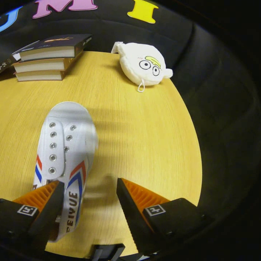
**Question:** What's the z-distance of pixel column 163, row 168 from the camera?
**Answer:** 8.8 inches

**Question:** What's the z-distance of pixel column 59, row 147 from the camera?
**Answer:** 5.0 inches

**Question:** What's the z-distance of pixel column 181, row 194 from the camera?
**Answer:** 8.3 inches

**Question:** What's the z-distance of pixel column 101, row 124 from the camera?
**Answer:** 8.9 inches

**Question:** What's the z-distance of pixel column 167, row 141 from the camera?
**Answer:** 10.2 inches

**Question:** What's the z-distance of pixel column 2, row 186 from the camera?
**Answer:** 3.8 inches

